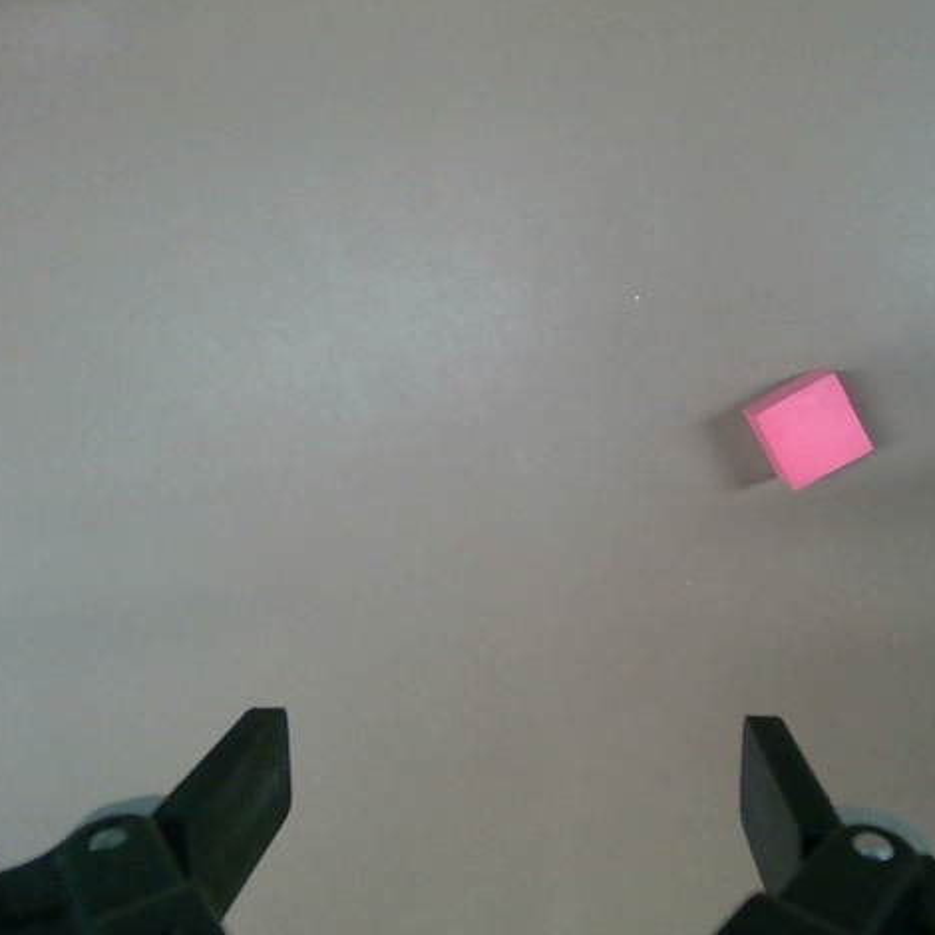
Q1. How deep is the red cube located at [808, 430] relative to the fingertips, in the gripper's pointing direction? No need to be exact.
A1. 36 centimeters

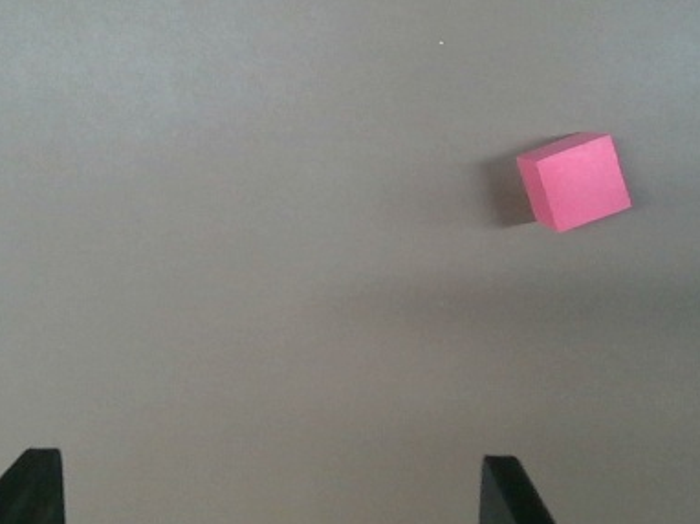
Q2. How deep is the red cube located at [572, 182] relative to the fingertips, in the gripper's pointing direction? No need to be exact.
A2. 39 centimeters

